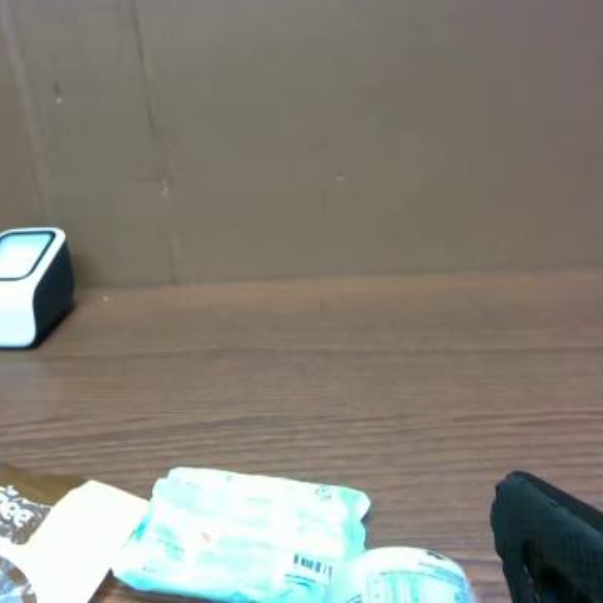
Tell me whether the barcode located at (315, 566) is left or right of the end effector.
right
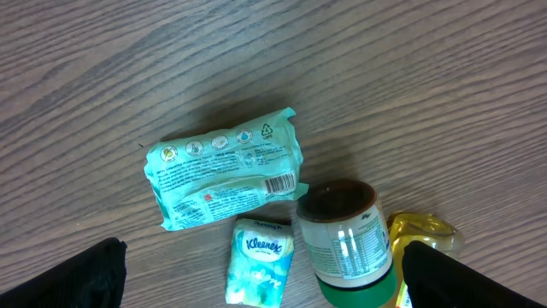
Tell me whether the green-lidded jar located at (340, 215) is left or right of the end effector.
right
